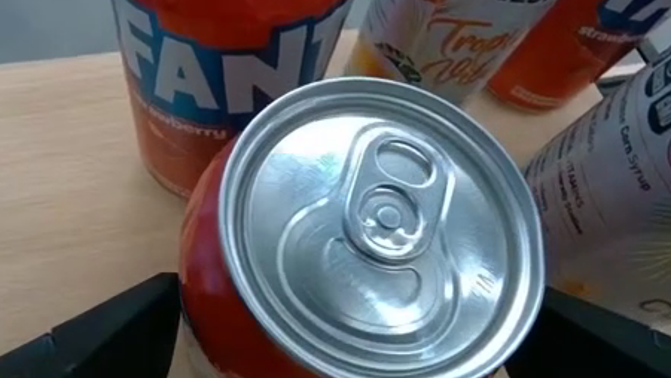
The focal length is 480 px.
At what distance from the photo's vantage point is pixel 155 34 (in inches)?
4.47

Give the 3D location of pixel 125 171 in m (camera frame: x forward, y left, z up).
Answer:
(0.195, 0.088, 0.007)

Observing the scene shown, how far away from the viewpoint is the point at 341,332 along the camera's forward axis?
0.224 ft

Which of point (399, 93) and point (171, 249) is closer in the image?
point (399, 93)

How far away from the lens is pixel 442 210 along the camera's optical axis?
0.08 metres

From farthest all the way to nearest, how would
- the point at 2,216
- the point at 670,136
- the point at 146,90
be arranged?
the point at 2,216 > the point at 146,90 > the point at 670,136

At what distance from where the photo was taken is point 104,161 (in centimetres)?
19.4

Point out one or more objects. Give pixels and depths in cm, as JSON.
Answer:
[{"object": "red-orange Fanta can", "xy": [359, 261], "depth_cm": 7.3}]

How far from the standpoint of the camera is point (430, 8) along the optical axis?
16.1 centimetres

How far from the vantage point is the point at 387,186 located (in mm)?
79

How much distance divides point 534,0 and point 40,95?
7.63 inches

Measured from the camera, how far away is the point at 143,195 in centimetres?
19.2

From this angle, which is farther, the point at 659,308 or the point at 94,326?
the point at 659,308

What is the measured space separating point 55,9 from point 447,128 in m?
1.68

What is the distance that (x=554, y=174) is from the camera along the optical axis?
12.7 centimetres

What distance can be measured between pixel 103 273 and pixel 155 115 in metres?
0.07

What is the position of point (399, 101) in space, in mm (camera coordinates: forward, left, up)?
(88, -11, 15)

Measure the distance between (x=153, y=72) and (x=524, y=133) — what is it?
0.20 m
